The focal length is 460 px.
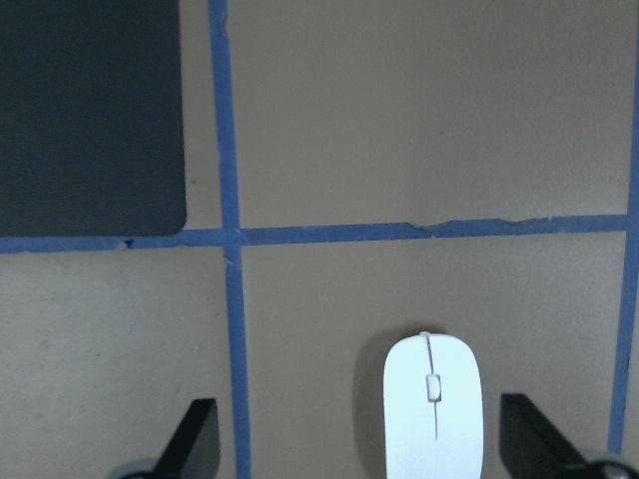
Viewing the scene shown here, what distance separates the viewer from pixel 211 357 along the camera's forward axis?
0.275 meters

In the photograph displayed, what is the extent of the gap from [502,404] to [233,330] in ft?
0.553

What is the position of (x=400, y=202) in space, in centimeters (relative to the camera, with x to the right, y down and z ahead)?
(4.6, -2.2, 26.6)

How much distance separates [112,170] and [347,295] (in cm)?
14.9

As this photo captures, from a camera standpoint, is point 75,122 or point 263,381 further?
point 263,381

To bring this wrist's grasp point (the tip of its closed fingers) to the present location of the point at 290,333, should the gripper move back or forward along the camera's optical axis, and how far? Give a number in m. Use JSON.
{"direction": "forward", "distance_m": 0.115}

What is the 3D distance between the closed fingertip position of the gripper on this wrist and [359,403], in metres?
0.132

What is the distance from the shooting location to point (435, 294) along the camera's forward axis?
0.906 feet

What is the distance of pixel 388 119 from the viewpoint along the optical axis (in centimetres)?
25.7

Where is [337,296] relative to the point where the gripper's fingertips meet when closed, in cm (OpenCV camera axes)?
(-0.2, -2.5, 11.3)

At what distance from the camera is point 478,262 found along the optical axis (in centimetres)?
27.4

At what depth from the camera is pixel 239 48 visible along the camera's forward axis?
24.7 centimetres

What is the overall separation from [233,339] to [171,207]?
85mm

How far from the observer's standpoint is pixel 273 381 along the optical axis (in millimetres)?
280

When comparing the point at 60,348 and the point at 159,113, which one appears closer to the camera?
the point at 159,113

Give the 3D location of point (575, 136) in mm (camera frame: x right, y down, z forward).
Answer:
(146, -60, 265)

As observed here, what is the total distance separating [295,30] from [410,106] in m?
0.075

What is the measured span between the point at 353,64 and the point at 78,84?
14.6cm

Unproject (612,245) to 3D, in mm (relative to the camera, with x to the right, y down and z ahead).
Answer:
(175, 3, 278)

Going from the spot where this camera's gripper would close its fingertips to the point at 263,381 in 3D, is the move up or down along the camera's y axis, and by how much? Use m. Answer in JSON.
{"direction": "down", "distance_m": 0.027}

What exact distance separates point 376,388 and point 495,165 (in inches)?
5.93

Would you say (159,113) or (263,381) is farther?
(263,381)

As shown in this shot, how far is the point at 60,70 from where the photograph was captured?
9.48 inches

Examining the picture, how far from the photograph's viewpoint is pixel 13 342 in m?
0.266

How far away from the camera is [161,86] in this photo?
0.246 meters
